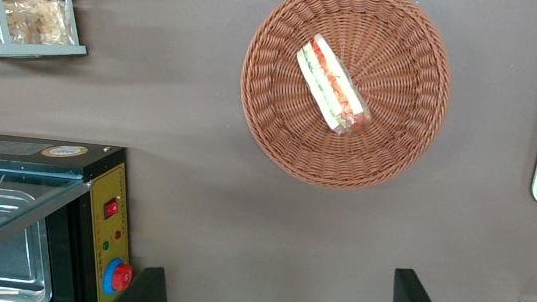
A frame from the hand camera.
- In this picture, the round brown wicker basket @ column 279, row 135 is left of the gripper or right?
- Left.
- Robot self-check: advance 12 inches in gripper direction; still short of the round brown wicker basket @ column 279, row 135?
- Yes.
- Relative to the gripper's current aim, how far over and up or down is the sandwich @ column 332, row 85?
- 1.6 inches right, then 3.1 inches up.
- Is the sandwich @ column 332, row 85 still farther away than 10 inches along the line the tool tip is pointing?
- Yes.
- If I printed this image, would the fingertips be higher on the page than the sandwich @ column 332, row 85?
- No.
